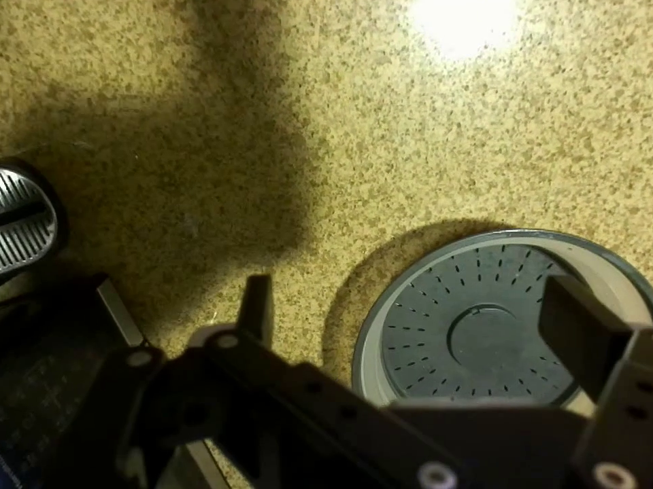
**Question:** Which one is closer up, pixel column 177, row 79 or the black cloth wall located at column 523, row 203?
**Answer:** Not in frame.

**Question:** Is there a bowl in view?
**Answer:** Yes.

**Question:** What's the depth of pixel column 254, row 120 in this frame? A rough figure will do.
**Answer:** About 44cm.

